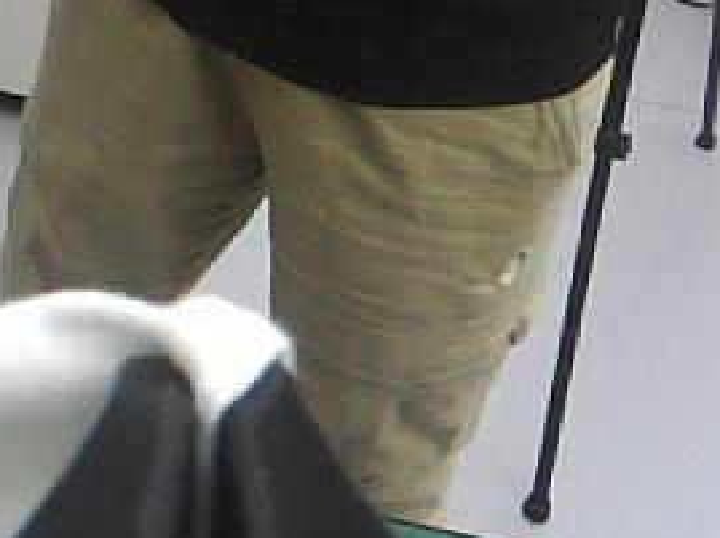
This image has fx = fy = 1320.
distance from camera to pixel (600, 309)? I'd say 182.4 cm.
Taking depth into account, what's the distance between pixel (354, 207) and pixel (370, 317)? Looks like 7.8 cm.
Compute the depth of pixel (247, 432) in camera coordinates. Pixel (247, 432) sits about 10.3 cm away.
Which has the larger distance to the camera, pixel (651, 52) or pixel (242, 485)? Pixel (651, 52).
What is the distance between the camera and pixel (354, 207)? 75.6 cm from the camera.
Looking at this photo, what's the depth of pixel (370, 317)? That's 80.2 cm.
Could you estimate how far pixel (651, 247) is from the camera? Roughly 193.8 cm.
How far is pixel (651, 247) to pixel (242, 485)? ~188.9 cm
